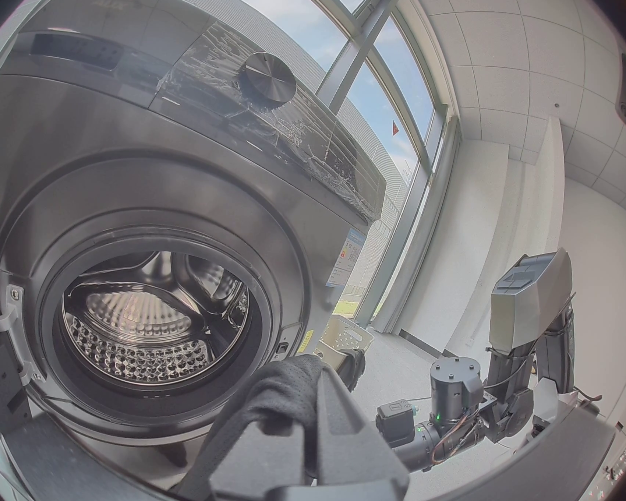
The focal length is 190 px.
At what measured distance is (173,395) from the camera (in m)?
0.246

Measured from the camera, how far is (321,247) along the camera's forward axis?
30.1cm

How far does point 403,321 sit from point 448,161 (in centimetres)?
202.1

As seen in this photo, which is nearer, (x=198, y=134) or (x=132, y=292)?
(x=198, y=134)

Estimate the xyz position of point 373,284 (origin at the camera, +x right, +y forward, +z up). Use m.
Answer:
(0.656, 2.017, -0.367)

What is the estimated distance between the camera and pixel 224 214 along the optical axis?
19.4 cm

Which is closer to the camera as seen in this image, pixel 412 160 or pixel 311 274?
pixel 311 274

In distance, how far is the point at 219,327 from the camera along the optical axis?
1.653 feet

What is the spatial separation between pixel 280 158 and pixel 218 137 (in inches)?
2.81

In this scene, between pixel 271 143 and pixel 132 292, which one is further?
pixel 132 292

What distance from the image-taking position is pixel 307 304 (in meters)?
0.329

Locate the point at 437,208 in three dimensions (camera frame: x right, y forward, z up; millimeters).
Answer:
(1439, 1996, 501)

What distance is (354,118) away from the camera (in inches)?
42.58

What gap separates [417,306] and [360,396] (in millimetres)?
1559

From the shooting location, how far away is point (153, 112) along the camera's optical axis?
109 millimetres

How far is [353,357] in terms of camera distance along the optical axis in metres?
0.612

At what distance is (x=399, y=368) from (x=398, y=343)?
667mm
